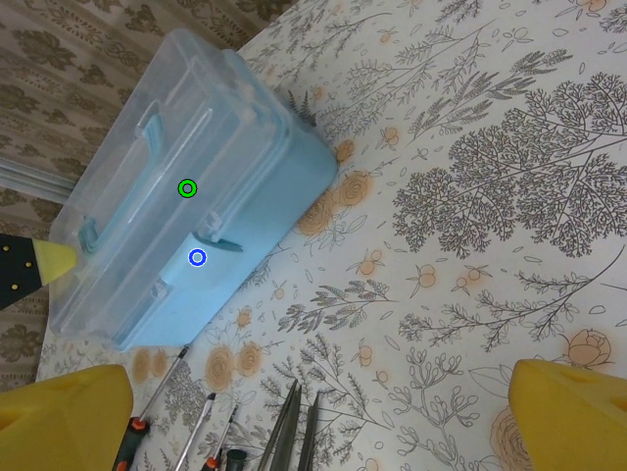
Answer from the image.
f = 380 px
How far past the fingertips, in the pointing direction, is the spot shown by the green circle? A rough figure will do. around 19 cm
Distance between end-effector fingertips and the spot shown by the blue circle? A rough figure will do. around 22 cm
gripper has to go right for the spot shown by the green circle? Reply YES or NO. NO
